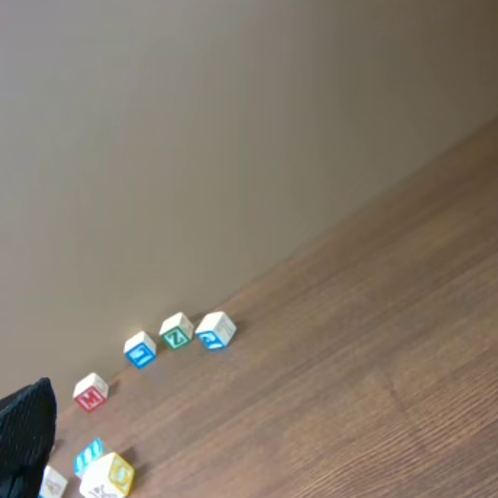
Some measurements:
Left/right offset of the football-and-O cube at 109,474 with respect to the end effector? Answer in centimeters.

Left: 15.4 centimeters.

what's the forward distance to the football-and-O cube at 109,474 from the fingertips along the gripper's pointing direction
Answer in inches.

About 8.5 inches.

